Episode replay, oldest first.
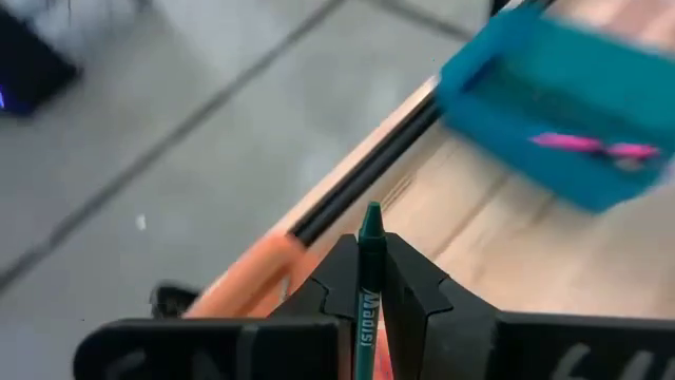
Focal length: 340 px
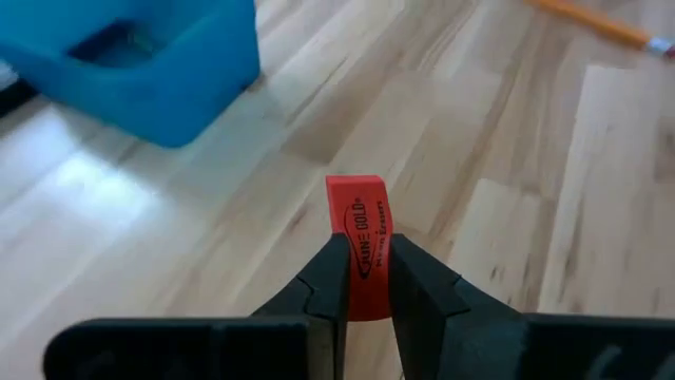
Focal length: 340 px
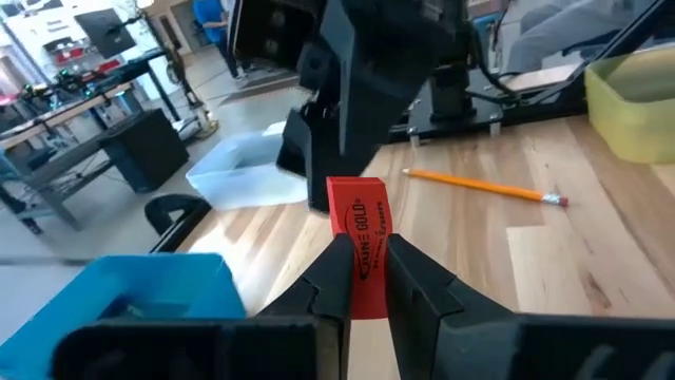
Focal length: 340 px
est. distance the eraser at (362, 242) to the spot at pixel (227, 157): 0.500 m
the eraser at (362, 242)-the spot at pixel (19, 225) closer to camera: The eraser at (362, 242)
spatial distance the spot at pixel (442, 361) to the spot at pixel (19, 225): 4.692 m
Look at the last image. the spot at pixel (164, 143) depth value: 3.172 m
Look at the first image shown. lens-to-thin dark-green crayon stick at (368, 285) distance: 0.092 m
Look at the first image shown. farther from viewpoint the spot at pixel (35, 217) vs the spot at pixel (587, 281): The spot at pixel (35, 217)
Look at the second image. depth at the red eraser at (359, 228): 0.110 m
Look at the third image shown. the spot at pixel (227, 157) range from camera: 0.564 m
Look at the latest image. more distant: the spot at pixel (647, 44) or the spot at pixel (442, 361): The spot at pixel (647, 44)
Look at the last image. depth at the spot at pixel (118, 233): 2.603 m
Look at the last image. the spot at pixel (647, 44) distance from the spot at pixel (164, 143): 3.442 m
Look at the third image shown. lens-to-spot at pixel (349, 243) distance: 0.097 m
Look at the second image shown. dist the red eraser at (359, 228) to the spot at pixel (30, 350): 0.183 m
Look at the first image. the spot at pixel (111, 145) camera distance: 1.840 m
